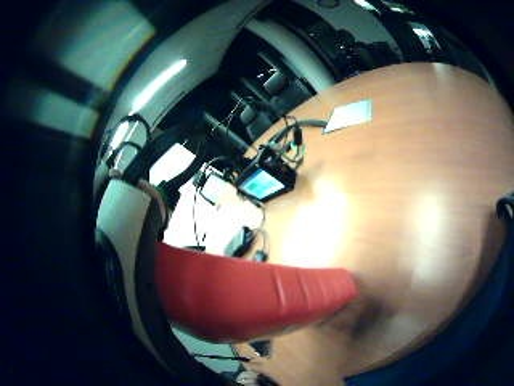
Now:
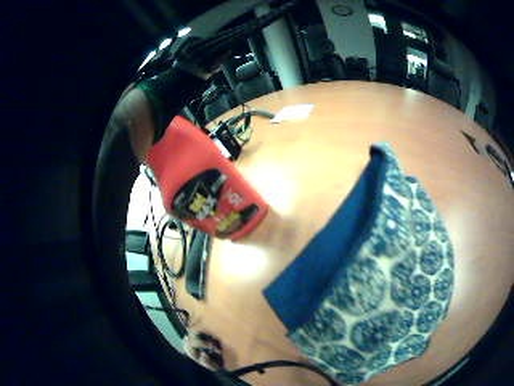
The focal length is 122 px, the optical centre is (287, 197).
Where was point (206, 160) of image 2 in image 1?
moved
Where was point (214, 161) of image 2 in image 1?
moved
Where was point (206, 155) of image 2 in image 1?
moved
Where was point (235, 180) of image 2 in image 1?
moved
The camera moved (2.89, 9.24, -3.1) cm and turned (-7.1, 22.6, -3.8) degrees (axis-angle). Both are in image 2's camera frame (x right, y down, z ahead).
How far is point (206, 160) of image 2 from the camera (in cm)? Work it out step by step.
In image 1: it moved, so can't triangulate
Depth by eye ≈ 6.5 cm
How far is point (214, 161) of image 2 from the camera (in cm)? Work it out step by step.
In image 1: it moved, so can't triangulate
Depth by eye ≈ 6.9 cm
